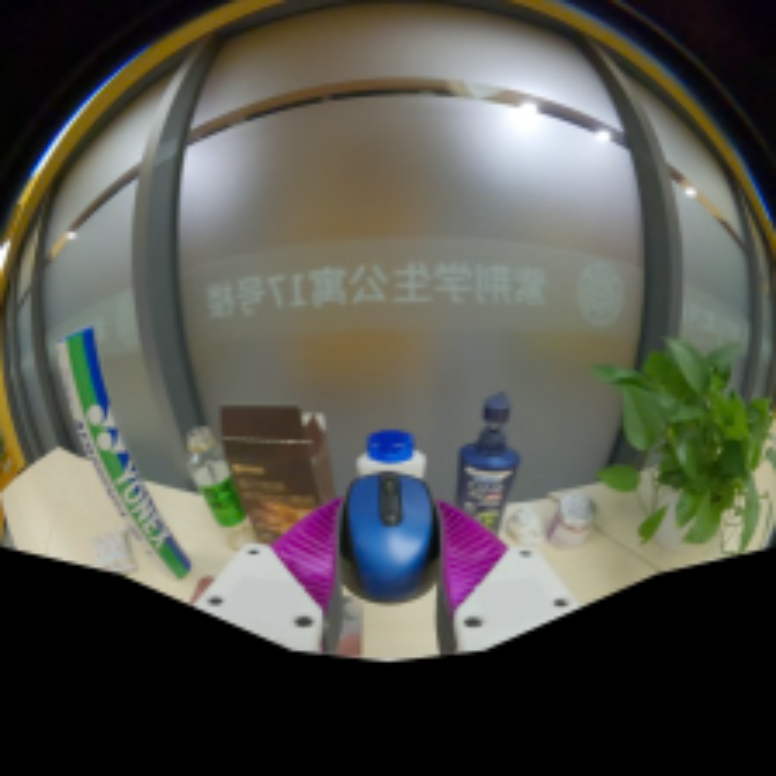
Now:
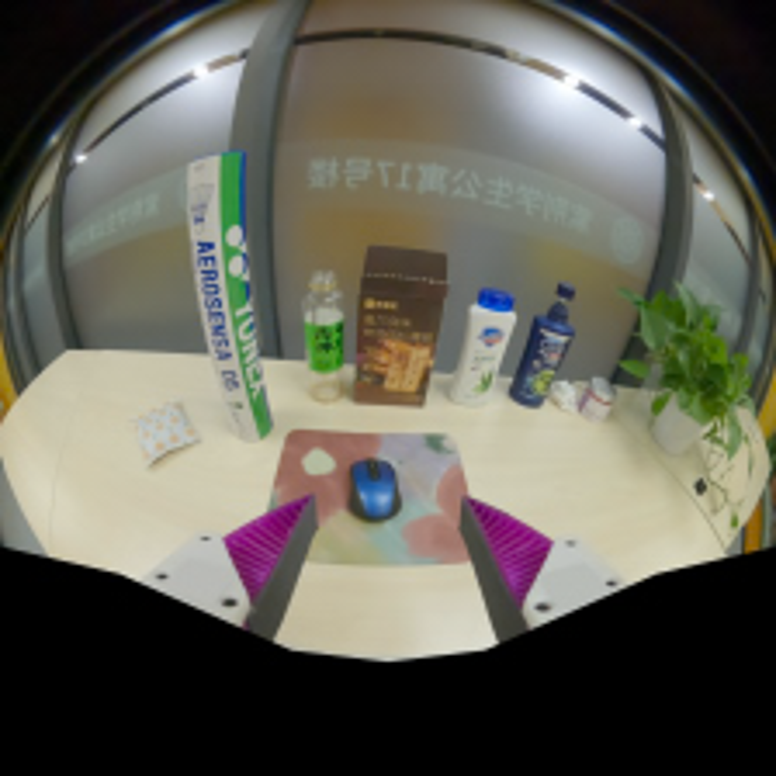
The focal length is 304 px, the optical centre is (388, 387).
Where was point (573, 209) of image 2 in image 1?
[518, 276]
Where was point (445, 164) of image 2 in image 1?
[339, 264]
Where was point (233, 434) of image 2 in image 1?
[161, 570]
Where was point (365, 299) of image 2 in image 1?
[232, 464]
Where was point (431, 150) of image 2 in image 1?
[321, 250]
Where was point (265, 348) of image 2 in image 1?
hidden
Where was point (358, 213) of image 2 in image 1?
[260, 341]
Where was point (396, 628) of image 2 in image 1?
out of view
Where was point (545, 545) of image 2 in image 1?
on the gripper
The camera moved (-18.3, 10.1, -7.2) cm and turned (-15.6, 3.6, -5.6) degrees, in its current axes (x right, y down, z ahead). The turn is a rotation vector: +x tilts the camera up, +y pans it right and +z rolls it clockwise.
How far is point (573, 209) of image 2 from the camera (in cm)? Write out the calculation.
Same point in image 1: (518, 276)
Lens distortion: too large to triangulate
Depth ≈ 46.4 cm
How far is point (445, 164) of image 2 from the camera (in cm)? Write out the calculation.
Same point in image 1: (339, 264)
Lens distortion: too large to triangulate
Depth ≈ 44.3 cm
